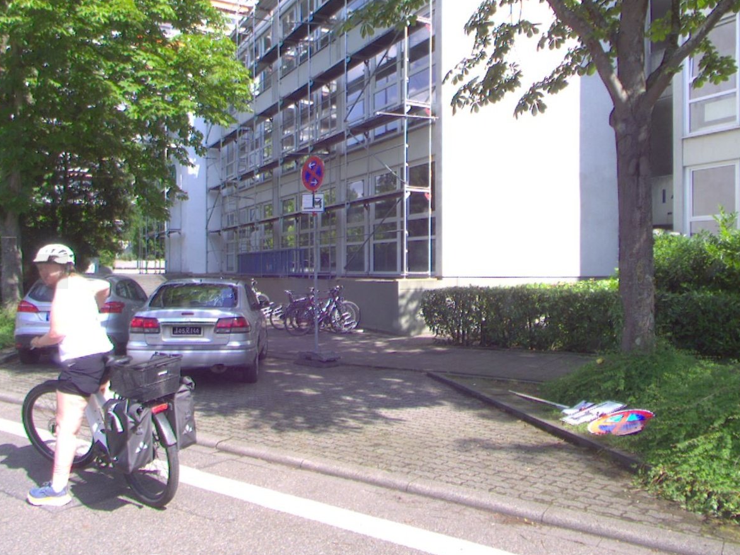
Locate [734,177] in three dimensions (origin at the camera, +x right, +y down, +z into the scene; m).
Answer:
(10.76, -2.84, 18.17)

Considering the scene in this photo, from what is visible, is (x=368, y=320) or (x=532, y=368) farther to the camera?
(x=368, y=320)

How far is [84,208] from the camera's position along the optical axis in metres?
20.3

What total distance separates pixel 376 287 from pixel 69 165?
1000 centimetres

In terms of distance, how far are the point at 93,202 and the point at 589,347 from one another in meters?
16.5

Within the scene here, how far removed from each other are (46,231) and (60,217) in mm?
973

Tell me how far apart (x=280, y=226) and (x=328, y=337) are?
8.27 meters

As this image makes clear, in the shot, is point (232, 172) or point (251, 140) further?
point (232, 172)

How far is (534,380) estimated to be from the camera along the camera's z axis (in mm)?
8799

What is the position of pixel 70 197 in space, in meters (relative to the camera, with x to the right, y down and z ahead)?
(-9.41, -2.43, 19.49)

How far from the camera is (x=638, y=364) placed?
636cm

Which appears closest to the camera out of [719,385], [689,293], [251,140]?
[719,385]

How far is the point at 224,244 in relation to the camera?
1223 inches

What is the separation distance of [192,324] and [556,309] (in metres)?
6.51

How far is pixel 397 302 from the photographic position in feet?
47.8

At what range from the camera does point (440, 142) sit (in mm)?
15157

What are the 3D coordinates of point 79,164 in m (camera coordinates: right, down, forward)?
(-8.70, -3.25, 18.56)

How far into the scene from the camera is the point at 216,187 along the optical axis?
30376 millimetres

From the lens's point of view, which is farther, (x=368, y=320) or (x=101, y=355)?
(x=368, y=320)

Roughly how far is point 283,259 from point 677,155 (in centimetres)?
1203

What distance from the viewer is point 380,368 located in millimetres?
10243

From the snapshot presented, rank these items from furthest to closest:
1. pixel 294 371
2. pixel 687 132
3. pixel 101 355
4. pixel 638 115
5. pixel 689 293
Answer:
pixel 687 132 → pixel 689 293 → pixel 294 371 → pixel 638 115 → pixel 101 355

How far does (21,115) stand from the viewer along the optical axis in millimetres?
13440
